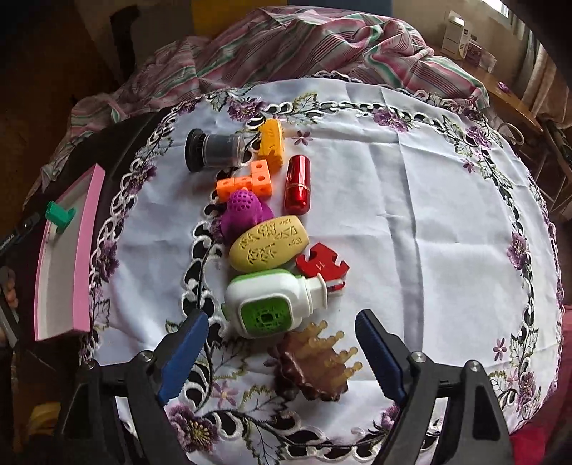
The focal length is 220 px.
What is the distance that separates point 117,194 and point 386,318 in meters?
0.403

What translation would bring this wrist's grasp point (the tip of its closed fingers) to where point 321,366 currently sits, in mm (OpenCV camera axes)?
(26, 41, 1)

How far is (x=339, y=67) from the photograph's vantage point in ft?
1.062

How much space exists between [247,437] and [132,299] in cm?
19.0

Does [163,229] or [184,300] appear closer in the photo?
[184,300]

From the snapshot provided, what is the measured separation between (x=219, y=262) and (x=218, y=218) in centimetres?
5.3

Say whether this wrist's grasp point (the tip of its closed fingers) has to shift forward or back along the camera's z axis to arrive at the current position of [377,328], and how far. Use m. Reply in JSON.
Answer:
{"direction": "back", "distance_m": 0.041}

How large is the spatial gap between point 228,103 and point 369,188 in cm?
28.3

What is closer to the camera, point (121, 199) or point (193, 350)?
point (193, 350)

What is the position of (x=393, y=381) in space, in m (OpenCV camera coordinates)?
(0.041, 0.048, 0.062)

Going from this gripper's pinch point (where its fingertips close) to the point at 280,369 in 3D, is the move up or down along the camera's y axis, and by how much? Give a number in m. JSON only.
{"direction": "down", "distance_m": 0.067}

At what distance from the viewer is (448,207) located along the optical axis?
0.686 feet

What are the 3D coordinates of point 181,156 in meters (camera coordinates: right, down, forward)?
(-0.148, -0.138, 0.282)

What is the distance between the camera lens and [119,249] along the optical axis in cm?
23.4

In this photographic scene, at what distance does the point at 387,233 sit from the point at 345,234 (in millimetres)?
45

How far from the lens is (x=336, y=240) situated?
0.213m

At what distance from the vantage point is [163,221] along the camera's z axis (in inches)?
9.53

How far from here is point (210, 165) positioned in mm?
247

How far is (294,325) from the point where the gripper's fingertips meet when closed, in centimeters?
4.2

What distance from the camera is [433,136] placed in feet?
0.825

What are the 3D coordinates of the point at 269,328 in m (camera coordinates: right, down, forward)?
(-0.009, 0.059, 0.159)

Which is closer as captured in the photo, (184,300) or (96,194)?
(184,300)

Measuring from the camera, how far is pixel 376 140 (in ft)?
0.834

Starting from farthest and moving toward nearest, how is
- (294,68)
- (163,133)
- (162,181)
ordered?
(294,68) > (163,133) > (162,181)

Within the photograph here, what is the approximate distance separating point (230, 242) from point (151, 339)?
0.442ft

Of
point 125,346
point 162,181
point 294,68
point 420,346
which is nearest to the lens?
point 420,346

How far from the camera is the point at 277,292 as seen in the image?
0.151 metres
